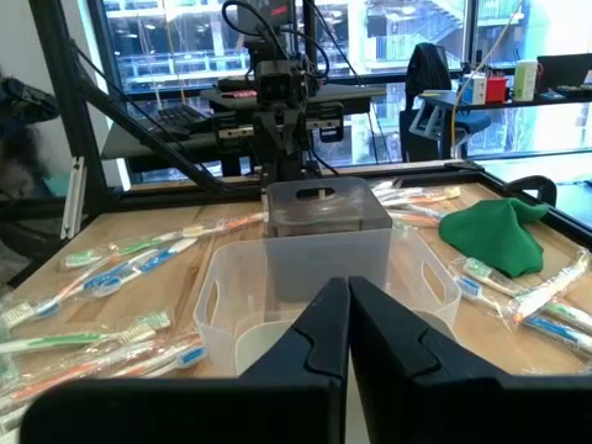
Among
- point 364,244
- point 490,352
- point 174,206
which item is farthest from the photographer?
point 174,206

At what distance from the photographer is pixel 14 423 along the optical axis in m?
0.30

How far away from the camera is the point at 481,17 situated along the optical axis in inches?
133.34

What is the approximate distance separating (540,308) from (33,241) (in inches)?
32.88

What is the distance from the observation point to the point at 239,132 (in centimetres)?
56.8

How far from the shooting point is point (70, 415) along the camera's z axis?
36 mm

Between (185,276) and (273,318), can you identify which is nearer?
(273,318)

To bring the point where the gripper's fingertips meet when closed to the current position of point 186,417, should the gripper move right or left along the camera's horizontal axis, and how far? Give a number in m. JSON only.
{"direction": "left", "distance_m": 0.025}

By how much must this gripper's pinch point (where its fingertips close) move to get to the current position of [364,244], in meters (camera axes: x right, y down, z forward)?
(0.053, 0.004, 0.288)

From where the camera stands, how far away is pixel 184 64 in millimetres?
3364

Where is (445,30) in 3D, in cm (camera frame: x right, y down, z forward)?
(132.9, -170.0, 346.1)

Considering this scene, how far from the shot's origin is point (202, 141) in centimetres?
100.1

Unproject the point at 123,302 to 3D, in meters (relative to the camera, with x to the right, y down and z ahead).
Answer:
(-0.190, 0.089, 0.451)

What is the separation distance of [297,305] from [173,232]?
28.2 cm

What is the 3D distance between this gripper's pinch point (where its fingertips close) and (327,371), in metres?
0.05

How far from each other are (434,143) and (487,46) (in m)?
1.28

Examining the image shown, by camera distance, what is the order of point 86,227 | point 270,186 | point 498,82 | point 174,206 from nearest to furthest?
point 270,186 < point 86,227 < point 174,206 < point 498,82

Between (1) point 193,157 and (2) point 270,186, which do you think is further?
(1) point 193,157

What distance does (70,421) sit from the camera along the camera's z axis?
1.41 inches

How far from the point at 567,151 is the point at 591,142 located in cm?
26.5

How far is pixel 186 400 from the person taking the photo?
3.5 cm

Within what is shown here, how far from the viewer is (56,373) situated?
1.131ft

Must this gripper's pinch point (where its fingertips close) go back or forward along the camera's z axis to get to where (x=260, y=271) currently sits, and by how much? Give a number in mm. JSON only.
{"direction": "forward", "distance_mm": 297}

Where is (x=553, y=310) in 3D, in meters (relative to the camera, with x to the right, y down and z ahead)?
(0.244, 0.084, 0.365)

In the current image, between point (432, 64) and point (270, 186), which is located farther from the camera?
point (432, 64)

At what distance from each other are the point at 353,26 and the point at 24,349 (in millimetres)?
3659

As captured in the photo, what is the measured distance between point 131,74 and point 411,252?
140.41 inches
